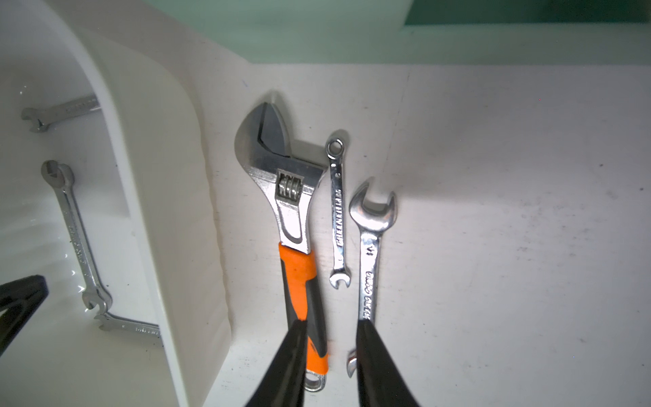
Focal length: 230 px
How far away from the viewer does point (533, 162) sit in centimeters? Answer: 12.7 cm
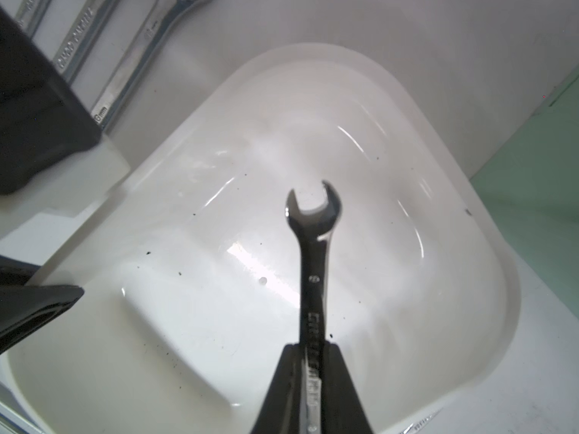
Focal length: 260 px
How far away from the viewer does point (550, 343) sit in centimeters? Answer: 18.8 cm
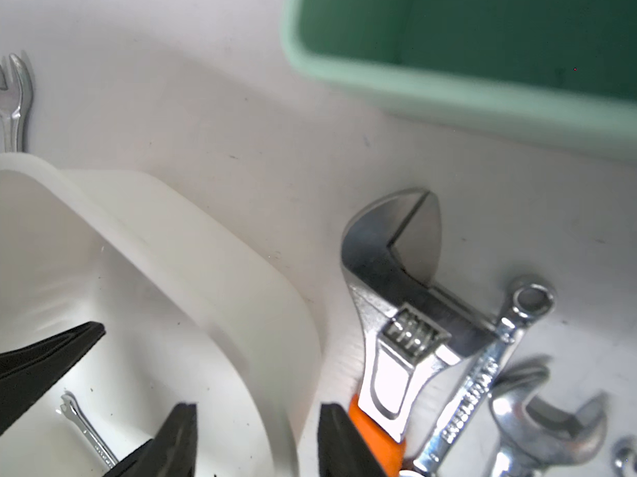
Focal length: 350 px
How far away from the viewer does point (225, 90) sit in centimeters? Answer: 13.6 cm
